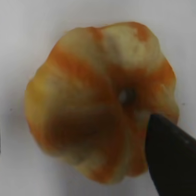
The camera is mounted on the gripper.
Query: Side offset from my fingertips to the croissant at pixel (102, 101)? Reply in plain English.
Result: Estimate: 1.6 cm to the right.
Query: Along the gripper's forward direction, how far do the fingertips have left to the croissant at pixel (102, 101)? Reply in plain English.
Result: It's 1.9 cm.
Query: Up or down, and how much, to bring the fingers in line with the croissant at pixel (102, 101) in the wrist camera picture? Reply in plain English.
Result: Estimate: 0.7 cm up.
